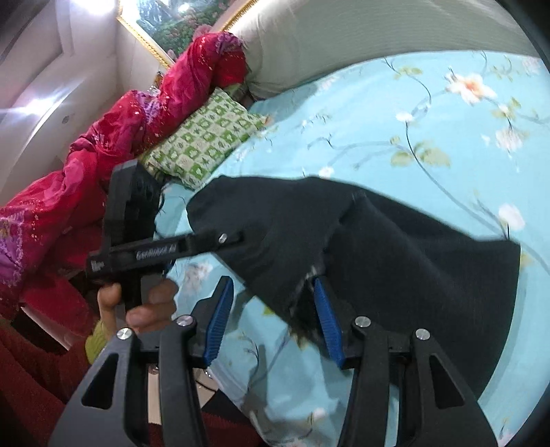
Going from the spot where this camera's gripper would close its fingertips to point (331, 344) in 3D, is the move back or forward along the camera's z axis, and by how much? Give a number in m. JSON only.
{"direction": "back", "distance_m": 0.051}

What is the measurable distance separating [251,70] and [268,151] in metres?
0.438

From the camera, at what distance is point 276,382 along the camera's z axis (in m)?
0.149

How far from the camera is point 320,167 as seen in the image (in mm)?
317

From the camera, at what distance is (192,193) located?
0.605 m

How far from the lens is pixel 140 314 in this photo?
0.481 ft

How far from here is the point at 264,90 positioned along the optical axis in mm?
703

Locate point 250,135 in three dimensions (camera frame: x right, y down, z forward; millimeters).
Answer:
(-70, -287, 632)

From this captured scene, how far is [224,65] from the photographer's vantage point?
56.1 centimetres

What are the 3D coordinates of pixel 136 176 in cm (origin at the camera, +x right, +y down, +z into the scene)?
(-13.5, -4.9, 17.6)

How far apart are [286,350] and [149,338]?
0.442 ft

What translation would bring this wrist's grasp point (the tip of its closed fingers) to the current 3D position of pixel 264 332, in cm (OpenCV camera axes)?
(-0.9, 6.9, 6.2)

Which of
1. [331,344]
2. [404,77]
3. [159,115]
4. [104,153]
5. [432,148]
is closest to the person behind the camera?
[331,344]

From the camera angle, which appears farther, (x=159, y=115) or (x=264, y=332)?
(x=159, y=115)

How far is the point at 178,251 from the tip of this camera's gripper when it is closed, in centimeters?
7.9

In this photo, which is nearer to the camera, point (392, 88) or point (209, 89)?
point (392, 88)

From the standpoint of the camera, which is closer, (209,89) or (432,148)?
(432,148)

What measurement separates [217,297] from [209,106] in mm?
697

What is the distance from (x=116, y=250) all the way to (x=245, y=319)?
0.149 m

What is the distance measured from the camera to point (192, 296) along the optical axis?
29.4 cm

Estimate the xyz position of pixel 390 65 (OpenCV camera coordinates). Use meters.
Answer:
(0.265, -0.361, 0.318)

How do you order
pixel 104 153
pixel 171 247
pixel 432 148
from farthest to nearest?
pixel 104 153, pixel 432 148, pixel 171 247

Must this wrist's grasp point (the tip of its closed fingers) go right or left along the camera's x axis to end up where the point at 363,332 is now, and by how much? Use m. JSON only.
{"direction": "right", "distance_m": 0.034}

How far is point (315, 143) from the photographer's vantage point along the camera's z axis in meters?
0.371

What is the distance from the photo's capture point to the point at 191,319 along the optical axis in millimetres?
78

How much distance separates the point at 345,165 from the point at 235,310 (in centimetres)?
24.3

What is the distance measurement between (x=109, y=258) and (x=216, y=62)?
28.33 inches
